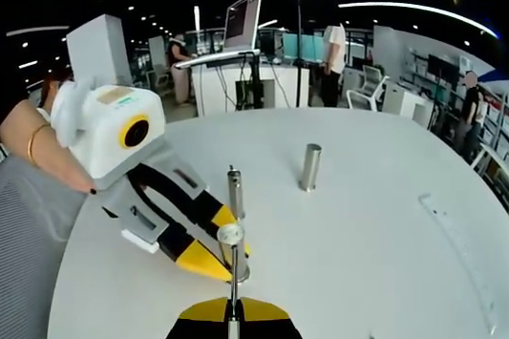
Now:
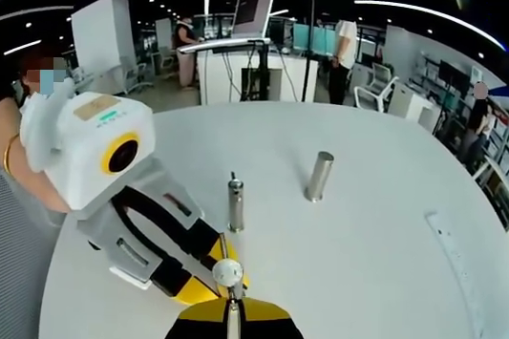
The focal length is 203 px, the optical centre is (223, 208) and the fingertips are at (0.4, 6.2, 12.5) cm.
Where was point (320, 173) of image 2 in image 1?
[311, 163]
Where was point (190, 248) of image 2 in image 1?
[196, 219]
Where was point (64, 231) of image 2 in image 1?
[79, 221]
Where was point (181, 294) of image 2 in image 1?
[185, 256]
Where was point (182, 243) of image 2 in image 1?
[189, 213]
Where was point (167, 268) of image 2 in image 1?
[173, 232]
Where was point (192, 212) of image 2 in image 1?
[198, 185]
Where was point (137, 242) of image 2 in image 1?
[148, 208]
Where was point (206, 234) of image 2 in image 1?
[210, 204]
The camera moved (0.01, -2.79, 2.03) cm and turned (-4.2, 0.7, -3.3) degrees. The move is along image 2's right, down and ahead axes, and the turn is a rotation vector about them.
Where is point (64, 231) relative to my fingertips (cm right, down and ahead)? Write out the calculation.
In image 1: (79, 221)
Lens distortion: too large to triangulate
Depth ~ 22.4 cm
Right of the camera ~ -22.9 cm
Down from the camera ~ 3.3 cm
Offset = (right, down, depth) - fingertips = (-22.9, 3.3, 22.4) - (0.4, 6.2, 12.5) = (-23.3, -2.9, 9.9) cm
Between the fingers? no
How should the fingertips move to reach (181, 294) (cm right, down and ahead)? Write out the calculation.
In image 1: (185, 256)
Lens distortion: too large to triangulate
Depth ~ 13.4 cm
Right of the camera ~ -3.0 cm
Down from the camera ~ 6.2 cm
Offset = (right, down, depth) - fingertips = (-3.0, 6.2, 13.4) - (0.4, 6.2, 12.5) = (-3.4, 0.0, 0.9) cm
Between the fingers? maybe
